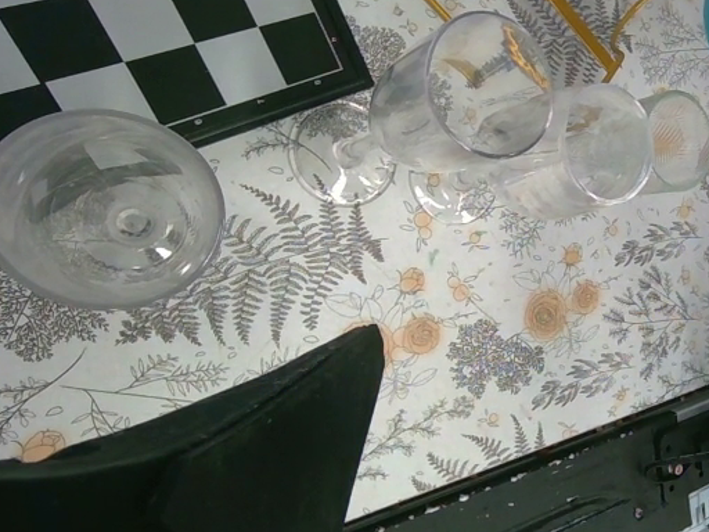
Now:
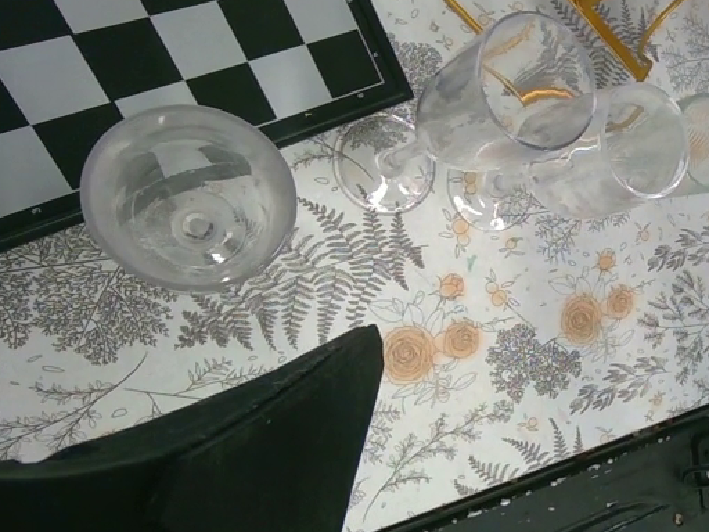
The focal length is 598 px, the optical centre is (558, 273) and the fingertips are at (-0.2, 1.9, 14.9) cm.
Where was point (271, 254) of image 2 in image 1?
[217, 248]
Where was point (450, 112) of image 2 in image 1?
[404, 114]
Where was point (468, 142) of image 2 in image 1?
[424, 144]
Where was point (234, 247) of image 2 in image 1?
[177, 241]
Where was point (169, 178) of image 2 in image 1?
[104, 170]
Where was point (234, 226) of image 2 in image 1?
[177, 218]
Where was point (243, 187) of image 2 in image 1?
[179, 183]
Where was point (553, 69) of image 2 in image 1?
[511, 71]
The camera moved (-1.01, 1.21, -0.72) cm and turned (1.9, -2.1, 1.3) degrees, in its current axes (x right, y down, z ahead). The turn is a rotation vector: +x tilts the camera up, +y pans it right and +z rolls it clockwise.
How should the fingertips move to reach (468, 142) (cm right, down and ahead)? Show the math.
Match in image 1: (424, 144)
Lens distortion: small
Without the rotation = (424, 144) rotated by (-1.9, 2.1, -1.3) degrees = (445, 168)
Shift in y = 168 − 142 = 26 px
Pixels from centre = 168 − 273 = -105 px
Depth = (focal length × move down − pixels from centre × move ahead) / shift = (598 × 1.21 − (-105) × (-0.72)) / 26 = (723.58 − 75.6) / 26 = 647.98 / 26 = 24.9 cm
Right of the camera = (x − centre x) × depth / focal length = (468 − 558) × 24.9 / 598 = -3.7 cm
Down from the camera = (y − centre y) × depth / focal length = (142 − 273) × 24.9 / 598 = -5.5 cm
Offset = (right, down, depth) − fingertips = (-3.7, -5.5, 24.9) − (-0.2, 1.9, 14.9) = (-3.5, -7.4, 10.0) cm
Between the fingers? no
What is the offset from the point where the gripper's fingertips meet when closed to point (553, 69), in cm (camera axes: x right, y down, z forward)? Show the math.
Match in image 1: (511, 71)
Lens distortion: small
Without the rotation = (511, 71) rotated by (-1.9, 2.1, -1.3) degrees = (529, 94)
Shift in y = 94 − 69 = 25 px
Pixels from centre = 94 − 273 = -179 px
Depth = (focal length × move down − pixels from centre × move ahead) / shift = (598 × 1.21 − (-179) × (-0.72)) / 25 = (723.58 − 128.88) / 25 = 594.7 / 25 = 23.8 cm
Right of the camera = (x − centre x) × depth / focal length = (553 − 558) × 23.8 / 598 = -0.2 cm
Down from the camera = (y − centre y) × depth / focal length = (69 − 273) × 23.8 / 598 = -8.1 cm
Offset = (right, down, depth) − fingertips = (-0.2, -8.1, 23.8) − (-0.2, 1.9, 14.9) = (0.0, -10.0, 8.9) cm
Between the fingers? no
